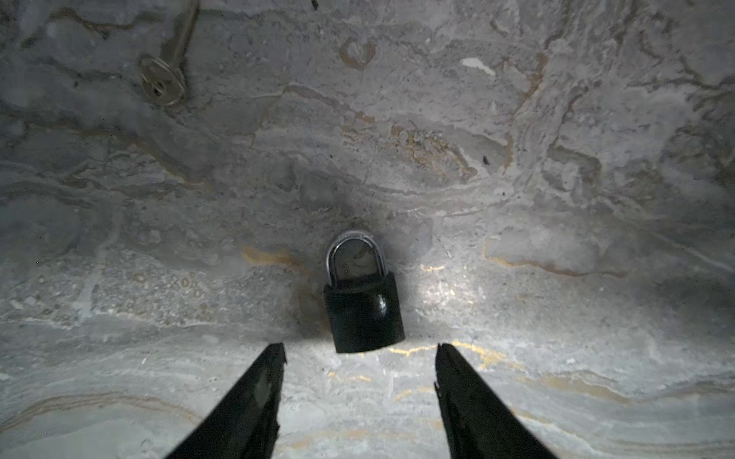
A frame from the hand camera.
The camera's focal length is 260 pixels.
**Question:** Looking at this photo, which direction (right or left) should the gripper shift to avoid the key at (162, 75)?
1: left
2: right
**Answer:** 2: right

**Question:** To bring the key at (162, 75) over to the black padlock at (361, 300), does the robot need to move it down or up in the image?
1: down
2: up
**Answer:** 1: down

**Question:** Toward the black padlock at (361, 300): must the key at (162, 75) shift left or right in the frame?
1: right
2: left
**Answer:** 1: right

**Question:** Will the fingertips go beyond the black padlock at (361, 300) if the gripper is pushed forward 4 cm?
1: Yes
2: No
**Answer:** 1: Yes

